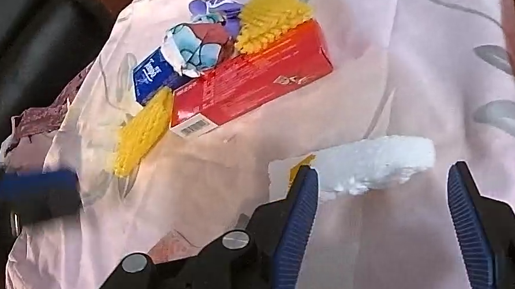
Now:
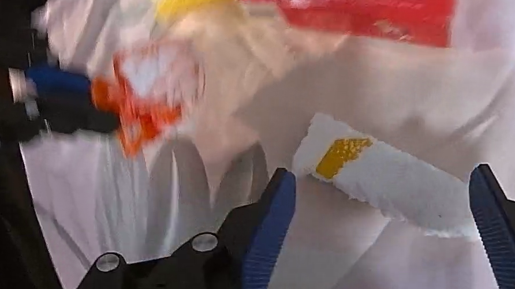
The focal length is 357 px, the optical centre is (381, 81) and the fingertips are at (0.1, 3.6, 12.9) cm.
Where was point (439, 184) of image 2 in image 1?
[387, 144]
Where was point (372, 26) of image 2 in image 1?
[274, 86]
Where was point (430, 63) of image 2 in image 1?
[328, 86]
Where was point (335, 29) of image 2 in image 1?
[251, 106]
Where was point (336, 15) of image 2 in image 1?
[246, 95]
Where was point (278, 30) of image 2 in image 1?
[212, 133]
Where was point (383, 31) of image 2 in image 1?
[284, 84]
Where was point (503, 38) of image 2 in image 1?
[371, 38]
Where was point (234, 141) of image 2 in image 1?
[224, 224]
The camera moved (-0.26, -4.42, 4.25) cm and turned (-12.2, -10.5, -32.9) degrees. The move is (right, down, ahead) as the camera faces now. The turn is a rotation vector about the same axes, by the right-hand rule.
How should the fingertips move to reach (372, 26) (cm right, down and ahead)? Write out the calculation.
Match in image 1: (274, 86)
Lens distortion: small
Without the rotation = (274, 86) rotated by (12.2, 10.5, 32.9) degrees = (372, -27)
Shift in y = -27 − 26 = -53 px
Pixels from centre = -27 − 81 = -108 px
Depth = (focal length × move down − pixels from centre × move ahead) / shift = (357 × (-4.42) − (-108) × 4.25) / (-53) = (-1577.94 − (-459)) / (-53) = -1118.94 / (-53) = 21.1 cm
Right of the camera = (x − centre x) × depth / focal length = (372 − 381) × 21.1 / 357 = -0.5 cm
Down from the camera = (y − centre y) × depth / focal length = (26 − 81) × 21.1 / 357 = -3.3 cm
From the fingertips = (right, down, depth) − fingertips = (-0.5, -3.3, 21.1) − (0.1, 3.6, 12.9) = (-0.6, -6.9, 8.2) cm
If I closed now, would that point be between the fingertips? no
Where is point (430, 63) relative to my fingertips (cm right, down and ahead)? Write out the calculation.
Match in image 1: (328, 86)
Lens distortion: small
Without the rotation = (328, 86) rotated by (12.2, 10.5, 32.9) degrees = (418, 1)
Shift in y = 1 − 63 = -62 px
Pixels from centre = 1 − 81 = -80 px
Depth = (focal length × move down − pixels from centre × move ahead) / shift = (357 × (-4.42) − (-80) × 4.25) / (-62) = (-1577.94 − (-340)) / (-62) = -1237.94 / (-62) = 20.0 cm
Right of the camera = (x − centre x) × depth / focal length = (430 − 381) × 20.0 / 357 = 2.7 cm
Down from the camera = (y − centre y) × depth / focal length = (63 − 81) × 20.0 / 357 = -1.0 cm
From the fingertips = (right, down, depth) − fingertips = (2.7, -1.0, 20.0) − (0.1, 3.6, 12.9) = (2.6, -4.6, 7.1) cm
If I closed now, would that point be between the fingertips? no
